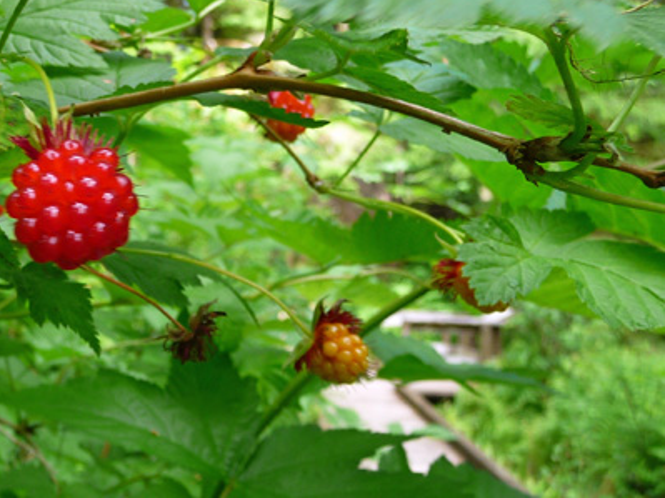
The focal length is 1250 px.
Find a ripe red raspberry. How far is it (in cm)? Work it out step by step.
Pixel: (70, 197)
Endpoints: (62, 122), (79, 265)
Size in pixels = sqrt((79 - 62)**2 + (265 - 122)**2) = 144 px
True size ~ 2.4 cm
Distance from the camera = focal length * true size / size in pixels = 1250 * 2.4 / 144 = 20.8 cm
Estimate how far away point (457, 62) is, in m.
0.291
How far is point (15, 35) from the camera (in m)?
0.261
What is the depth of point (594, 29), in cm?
16.0
